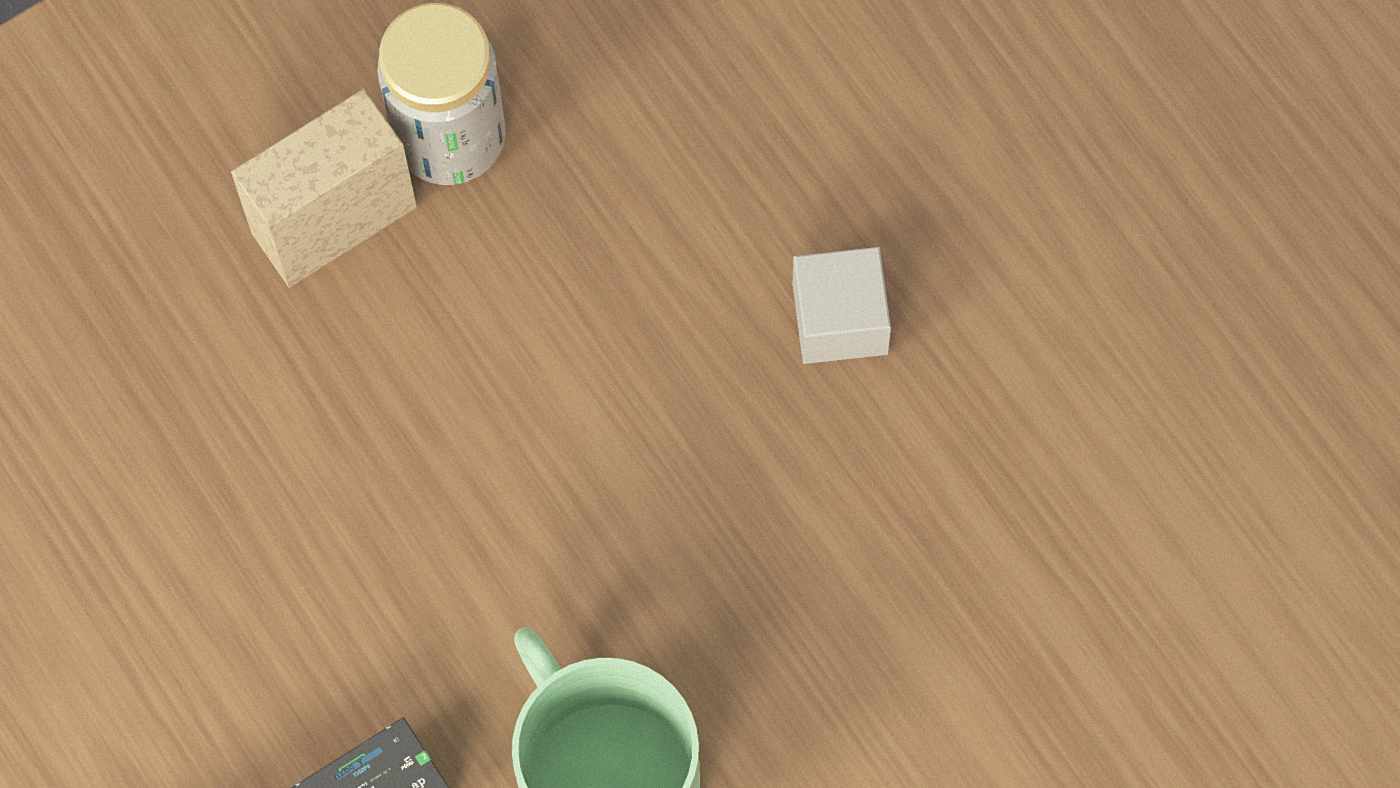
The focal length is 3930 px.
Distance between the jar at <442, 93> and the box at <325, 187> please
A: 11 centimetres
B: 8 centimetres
B
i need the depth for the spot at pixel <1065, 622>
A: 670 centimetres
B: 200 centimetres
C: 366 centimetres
B
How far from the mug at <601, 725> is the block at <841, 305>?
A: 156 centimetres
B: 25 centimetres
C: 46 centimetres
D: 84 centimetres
B
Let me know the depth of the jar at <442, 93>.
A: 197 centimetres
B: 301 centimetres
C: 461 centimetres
A
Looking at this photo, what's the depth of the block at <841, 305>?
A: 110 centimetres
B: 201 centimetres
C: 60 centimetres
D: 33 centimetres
B
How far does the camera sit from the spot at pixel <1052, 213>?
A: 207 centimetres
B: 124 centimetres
A
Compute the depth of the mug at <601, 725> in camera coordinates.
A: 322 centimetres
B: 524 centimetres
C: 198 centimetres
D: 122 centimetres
C
